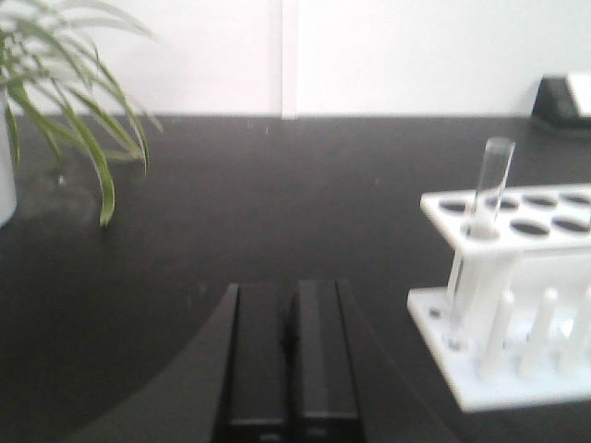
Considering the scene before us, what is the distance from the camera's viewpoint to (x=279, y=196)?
0.529m

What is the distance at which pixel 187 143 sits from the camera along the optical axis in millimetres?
673

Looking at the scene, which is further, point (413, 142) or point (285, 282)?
point (413, 142)

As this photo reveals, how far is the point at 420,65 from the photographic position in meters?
0.772

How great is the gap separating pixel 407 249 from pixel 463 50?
18.97 inches

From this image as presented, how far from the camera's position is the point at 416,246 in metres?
0.437

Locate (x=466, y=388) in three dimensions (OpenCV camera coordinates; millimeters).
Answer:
(112, 114, 281)

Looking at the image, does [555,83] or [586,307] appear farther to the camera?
[555,83]

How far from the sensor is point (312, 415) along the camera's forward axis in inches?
2.91

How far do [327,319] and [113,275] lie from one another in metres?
0.332

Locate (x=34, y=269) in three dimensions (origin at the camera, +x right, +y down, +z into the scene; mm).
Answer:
(-213, 56, 392)

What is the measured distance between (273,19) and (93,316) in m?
0.560

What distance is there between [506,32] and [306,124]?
36.0 cm

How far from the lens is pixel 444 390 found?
28.4 centimetres

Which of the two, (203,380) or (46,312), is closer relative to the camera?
(203,380)

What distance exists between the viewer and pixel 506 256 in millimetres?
276

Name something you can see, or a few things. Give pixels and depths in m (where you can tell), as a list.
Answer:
- green plant (83,120)
- rack (434,198): 0.324 m

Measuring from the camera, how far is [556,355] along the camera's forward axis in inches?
12.02
